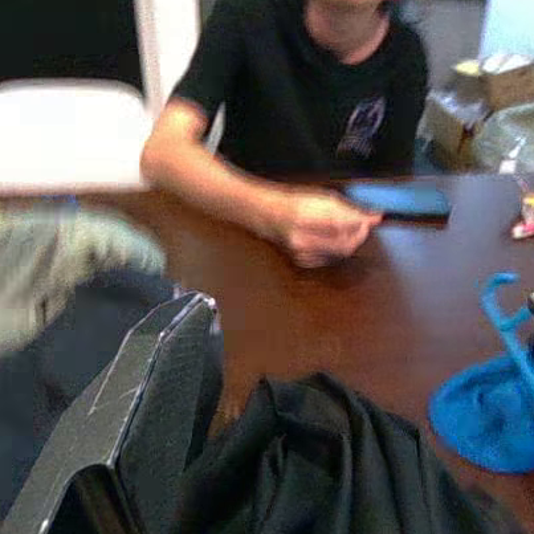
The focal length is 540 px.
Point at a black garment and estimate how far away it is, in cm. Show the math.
Pixel: (308, 113)
Edges: (192, 62), (422, 108)
Size in pixels = √((422 - 192)² + (108 - 62)²) = 235 px
Actual size ≈ 37.2 cm
Depth = focal length × actual size / size in pixels = 540 × 37.2 / 235 = 85.5 cm
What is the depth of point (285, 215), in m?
0.575
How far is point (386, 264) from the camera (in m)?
0.611
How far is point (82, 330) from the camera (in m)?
0.293
